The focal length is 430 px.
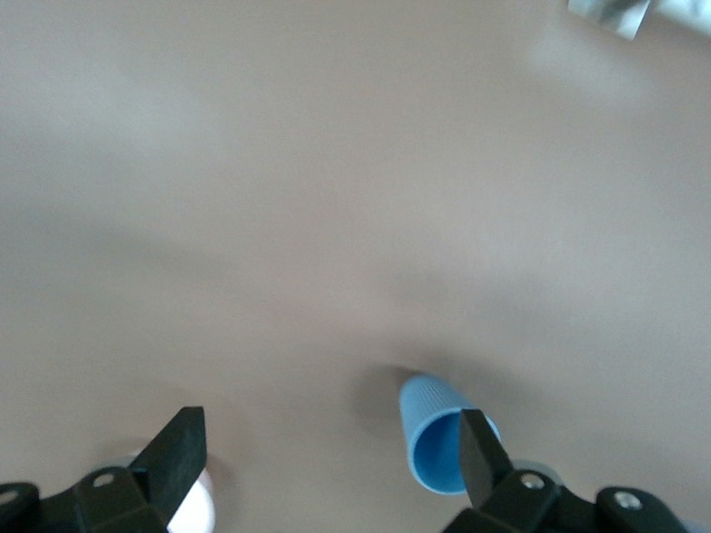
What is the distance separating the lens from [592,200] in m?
0.444

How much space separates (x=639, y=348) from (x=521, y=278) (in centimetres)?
16.5

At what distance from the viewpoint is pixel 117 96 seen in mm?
385

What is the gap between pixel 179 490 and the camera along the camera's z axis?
0.129m

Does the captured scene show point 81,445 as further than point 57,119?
Yes

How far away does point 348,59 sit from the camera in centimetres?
39.9

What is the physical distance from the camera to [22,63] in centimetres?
37.3

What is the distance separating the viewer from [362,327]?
1.459ft

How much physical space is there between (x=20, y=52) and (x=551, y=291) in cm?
54.8

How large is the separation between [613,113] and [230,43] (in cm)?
37.9

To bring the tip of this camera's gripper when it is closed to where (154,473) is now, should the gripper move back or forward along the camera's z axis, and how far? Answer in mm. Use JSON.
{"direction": "back", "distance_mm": 49}

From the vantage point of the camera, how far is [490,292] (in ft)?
1.480

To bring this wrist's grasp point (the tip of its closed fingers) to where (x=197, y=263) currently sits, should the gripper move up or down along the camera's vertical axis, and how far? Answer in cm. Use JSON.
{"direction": "up", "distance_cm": 7.0}

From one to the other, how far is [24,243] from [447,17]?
1.468ft

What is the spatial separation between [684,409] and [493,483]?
524 mm

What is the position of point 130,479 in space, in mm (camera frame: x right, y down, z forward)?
(-57, 52, 107)

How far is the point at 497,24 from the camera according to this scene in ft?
1.331

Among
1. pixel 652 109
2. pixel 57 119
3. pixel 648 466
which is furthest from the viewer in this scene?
pixel 648 466

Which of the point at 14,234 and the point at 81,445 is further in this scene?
the point at 81,445

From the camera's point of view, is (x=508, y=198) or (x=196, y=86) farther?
(x=508, y=198)

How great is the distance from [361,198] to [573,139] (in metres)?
0.223

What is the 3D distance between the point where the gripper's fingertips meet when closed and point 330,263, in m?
0.276

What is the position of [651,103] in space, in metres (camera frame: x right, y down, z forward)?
(0.296, -0.170, 0.432)

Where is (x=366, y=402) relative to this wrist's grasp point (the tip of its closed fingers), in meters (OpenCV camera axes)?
(0.018, 0.078, 0.295)

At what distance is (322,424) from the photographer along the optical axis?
45.8cm

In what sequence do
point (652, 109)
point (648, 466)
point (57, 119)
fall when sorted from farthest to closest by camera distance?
point (648, 466), point (652, 109), point (57, 119)

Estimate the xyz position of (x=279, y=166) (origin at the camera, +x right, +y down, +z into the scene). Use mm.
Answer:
(-76, -100, 409)
